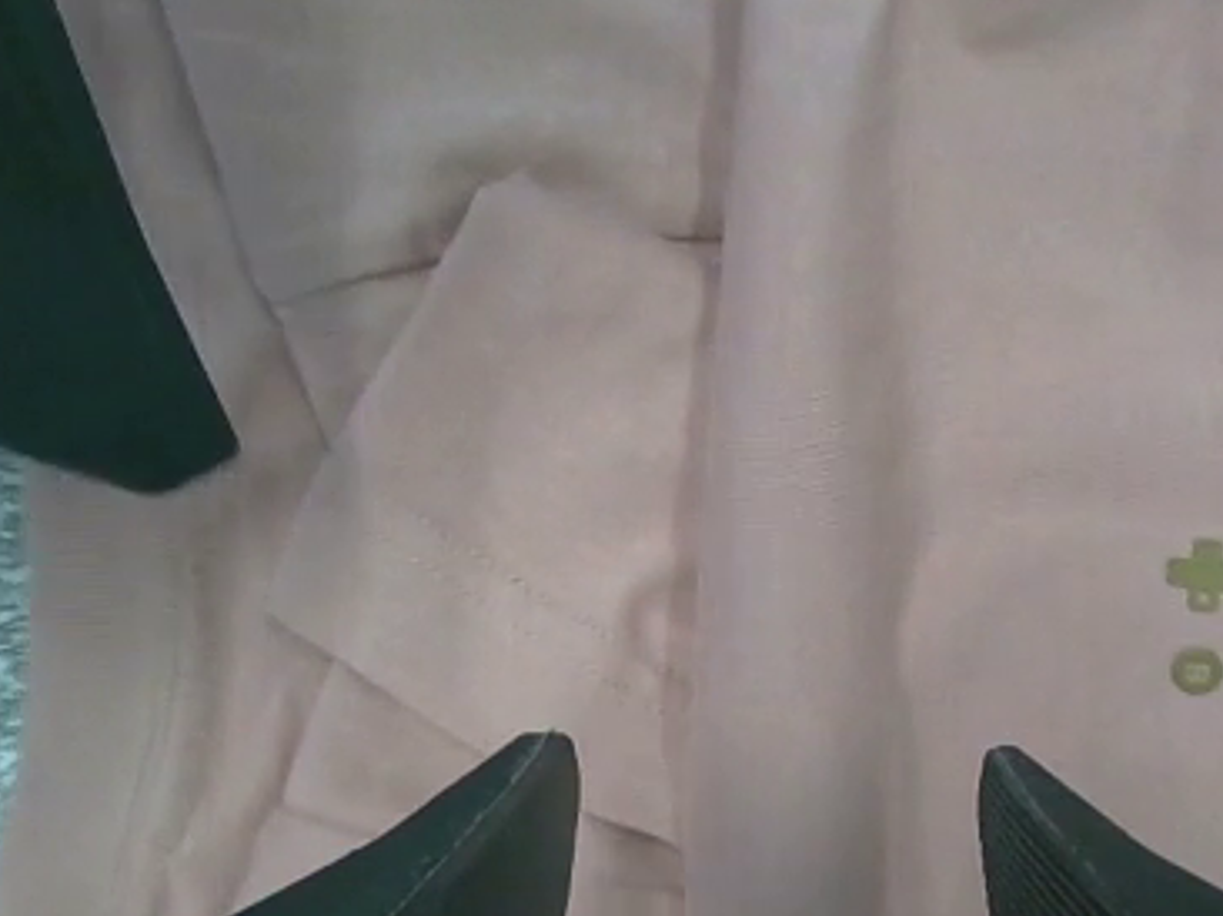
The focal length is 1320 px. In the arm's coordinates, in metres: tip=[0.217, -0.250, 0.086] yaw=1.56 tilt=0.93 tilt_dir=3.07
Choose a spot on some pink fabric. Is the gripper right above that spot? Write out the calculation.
Pink fabric: pixel (756, 332)
Where the gripper would land: (751, 752)
Offset right in the image ≈ 0.001 m
Offset up in the image ≈ 0.061 m
Image right, in the arm's axes = (cos(yaw), sin(yaw)) = (cos(1.56), sin(1.56)) = (0.011, 1.000)
Image up, in the arm's axes = (-sin(yaw), cos(yaw)) = (-1.000, 0.011)
Move = offset right * image right + offset up * image up = 0.001 * (0.011, 1.000) + 0.061 * (-1.000, 0.011) = (-0.061, 0.002) m
Target = tip + move = (0.217, -0.250) + (-0.061, 0.002) = (0.156, -0.248) m
Length of the move = sqrt((-0.061)^2 + 0.002^2) = 0.061 m
Lined up (within 0.02 m)? 0.061 >= 0.02, so no
